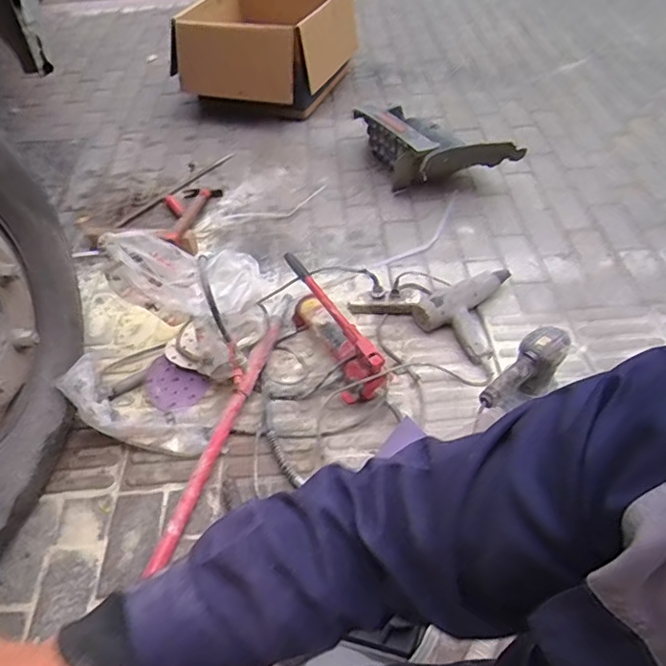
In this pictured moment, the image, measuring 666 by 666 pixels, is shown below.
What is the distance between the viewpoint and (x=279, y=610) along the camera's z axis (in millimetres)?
370

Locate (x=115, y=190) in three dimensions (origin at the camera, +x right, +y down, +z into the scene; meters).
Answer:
(-0.702, -0.458, 1.770)

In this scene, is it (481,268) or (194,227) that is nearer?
(481,268)

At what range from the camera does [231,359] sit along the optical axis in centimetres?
112.7

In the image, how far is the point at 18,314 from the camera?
949mm

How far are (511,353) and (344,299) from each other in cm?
40.8

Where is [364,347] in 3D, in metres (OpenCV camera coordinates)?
(0.063, 0.030, 1.111)

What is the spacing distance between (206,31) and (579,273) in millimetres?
1455

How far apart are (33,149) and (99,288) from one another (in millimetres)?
908

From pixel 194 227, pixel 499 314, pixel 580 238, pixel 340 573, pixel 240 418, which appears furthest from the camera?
pixel 194 227

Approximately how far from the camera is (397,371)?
1198 millimetres

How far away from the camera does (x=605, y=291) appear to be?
1.324 meters

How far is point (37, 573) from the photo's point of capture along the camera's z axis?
973mm

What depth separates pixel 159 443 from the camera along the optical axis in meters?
1.108

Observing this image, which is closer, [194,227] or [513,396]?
[513,396]

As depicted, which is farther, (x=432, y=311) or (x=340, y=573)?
(x=432, y=311)

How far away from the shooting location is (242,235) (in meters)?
1.588

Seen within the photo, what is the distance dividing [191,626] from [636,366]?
0.313 m

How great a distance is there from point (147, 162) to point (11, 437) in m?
1.207

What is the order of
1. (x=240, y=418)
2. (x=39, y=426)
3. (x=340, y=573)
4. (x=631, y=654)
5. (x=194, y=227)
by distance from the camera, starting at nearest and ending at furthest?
(x=631, y=654) → (x=340, y=573) → (x=39, y=426) → (x=240, y=418) → (x=194, y=227)

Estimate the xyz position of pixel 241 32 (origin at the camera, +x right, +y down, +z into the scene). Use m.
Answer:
(-0.303, -0.996, 1.819)

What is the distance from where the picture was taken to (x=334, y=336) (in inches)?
46.36

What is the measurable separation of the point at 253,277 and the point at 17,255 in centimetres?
44.3
